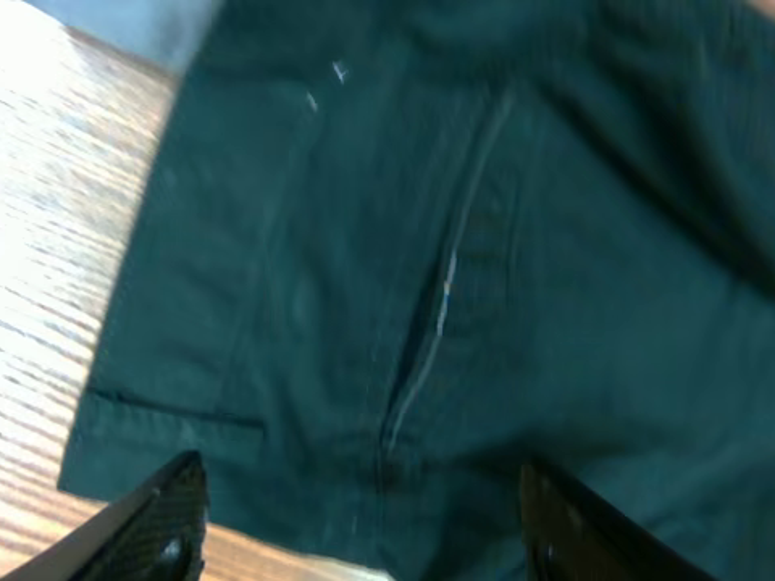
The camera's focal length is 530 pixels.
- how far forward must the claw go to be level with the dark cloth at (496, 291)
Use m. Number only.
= 0.114
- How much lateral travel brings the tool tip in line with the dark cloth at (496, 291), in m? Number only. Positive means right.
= +0.051
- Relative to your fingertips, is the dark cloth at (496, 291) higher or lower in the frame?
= higher
